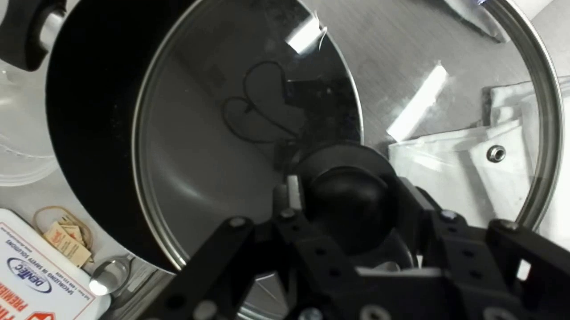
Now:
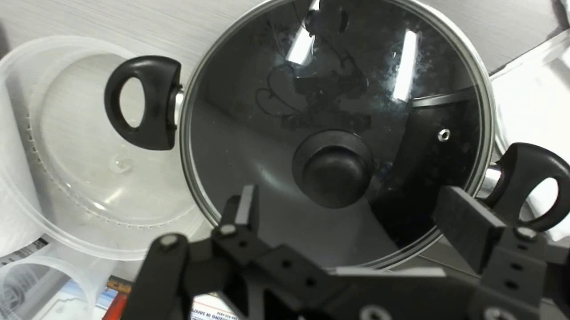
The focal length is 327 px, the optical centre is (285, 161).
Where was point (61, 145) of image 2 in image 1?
out of view
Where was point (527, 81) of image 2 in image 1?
[434, 161]
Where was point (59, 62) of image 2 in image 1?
out of view
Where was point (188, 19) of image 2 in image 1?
out of view
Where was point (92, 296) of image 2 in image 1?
out of view
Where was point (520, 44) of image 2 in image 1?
[439, 122]
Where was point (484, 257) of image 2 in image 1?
on the gripper
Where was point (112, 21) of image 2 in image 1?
out of view
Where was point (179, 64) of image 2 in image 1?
out of view
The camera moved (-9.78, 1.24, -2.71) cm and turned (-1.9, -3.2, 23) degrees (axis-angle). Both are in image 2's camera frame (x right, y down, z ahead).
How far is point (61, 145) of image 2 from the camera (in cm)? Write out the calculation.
In image 1: out of view, so can't triangulate
Estimated depth ~ 41.3 cm
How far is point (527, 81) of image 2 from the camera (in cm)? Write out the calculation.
In image 1: (434, 161)
Lens distortion: small
Corrected for the turn = (434, 161) rotated by (1.9, 3.2, -23) degrees = (442, 87)
Disparity in x = 442 - 527 = -85 px
Pixels from centre = 442 - 285 = 157 px
Depth = (focal length * move right - pixels from centre * move ahead) / disparity = (327 * (-9.78) - 157 * (-2.71)) / (-85) = (-3198.06 - (-425.47)) / (-85) = -2772.59 / (-85) = 32.6 cm
